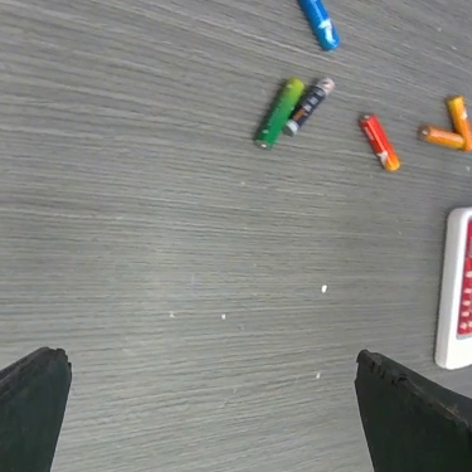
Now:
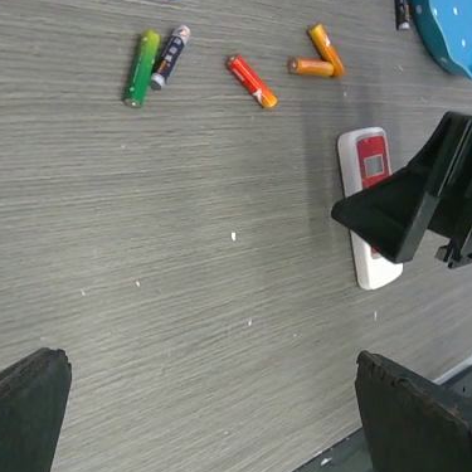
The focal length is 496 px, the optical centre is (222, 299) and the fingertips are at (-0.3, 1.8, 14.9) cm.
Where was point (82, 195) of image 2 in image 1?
[194, 223]
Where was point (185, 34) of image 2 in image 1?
[329, 87]
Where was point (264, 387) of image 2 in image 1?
[316, 441]
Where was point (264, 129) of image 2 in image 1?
[380, 189]
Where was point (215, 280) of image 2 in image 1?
[296, 327]
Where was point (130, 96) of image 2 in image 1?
[262, 137]
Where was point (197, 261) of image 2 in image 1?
[283, 306]
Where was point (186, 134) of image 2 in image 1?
[304, 181]
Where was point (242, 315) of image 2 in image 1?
[312, 367]
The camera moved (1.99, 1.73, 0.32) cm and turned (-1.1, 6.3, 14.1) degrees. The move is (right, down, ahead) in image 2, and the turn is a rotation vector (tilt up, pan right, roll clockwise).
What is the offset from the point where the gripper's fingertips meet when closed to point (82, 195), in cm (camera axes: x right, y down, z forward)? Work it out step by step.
Same point in image 1: (194, 223)
Lens distortion: small
With the camera's turn undone = (194, 223) rotated by (1.1, -6.3, -14.1) degrees = (120, 228)
Disparity in x = 120 − 82 = 38 px
Pixels from centre = 120 − 222 = -102 px
Depth = (focal length × move right − pixels from centre × move ahead) ÷ disparity = (496 × 1.99 − (-102) × 0.32) ÷ 38 = (987.04 − (-32.64)) ÷ 38 = 1019.68 ÷ 38 = 26.8 cm
Right of the camera = (x − centre x) × depth ÷ focal length = (82 − 222) × 26.8 ÷ 496 = -7.6 cm
Down from the camera = (y − centre y) × depth ÷ focal length = (195 − 299) × 26.8 ÷ 496 = -5.6 cm
From the fingertips = (right, down, depth) − fingertips = (-7.6, -5.6, 26.8) − (-0.3, 1.8, 14.9) = (-7.3, -7.4, 11.9) cm
Between the fingers? no
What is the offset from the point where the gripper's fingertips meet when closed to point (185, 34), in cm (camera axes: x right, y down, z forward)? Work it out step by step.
Same point in image 1: (329, 87)
Lens distortion: small
With the camera's turn undone = (329, 87) rotated by (1.1, -6.3, -14.1) degrees = (219, 65)
Disparity in x = 219 − 185 = 34 px
Pixels from centre = 219 − 222 = -3 px
Depth = (focal length × move right − pixels from centre × move ahead) ÷ disparity = (496 × 1.99 − (-3) × 0.32) ÷ 34 = (987.04 − (-0.96)) ÷ 34 = 988 ÷ 34 = 29.1 cm
Right of the camera ≈ -2.2 cm
Down from the camera ≈ -15.7 cm
From the fingertips = (right, down, depth) − fingertips = (-2.2, -15.7, 29.1) − (-0.3, 1.8, 14.9) = (-1.9, -17.5, 14.2) cm
Between the fingers? no
